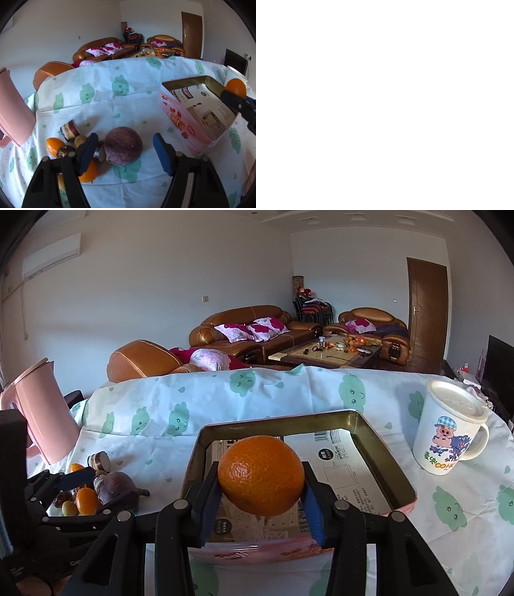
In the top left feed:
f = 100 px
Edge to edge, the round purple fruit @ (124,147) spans 4.5 centimeters.
